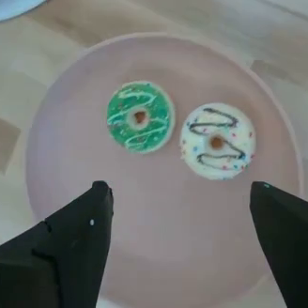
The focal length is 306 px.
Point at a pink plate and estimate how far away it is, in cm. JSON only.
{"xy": [162, 253], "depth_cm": 22.9}
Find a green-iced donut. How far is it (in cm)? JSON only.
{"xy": [140, 117], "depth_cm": 20.6}
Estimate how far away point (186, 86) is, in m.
0.21
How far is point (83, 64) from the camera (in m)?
0.21
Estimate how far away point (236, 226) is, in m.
0.21
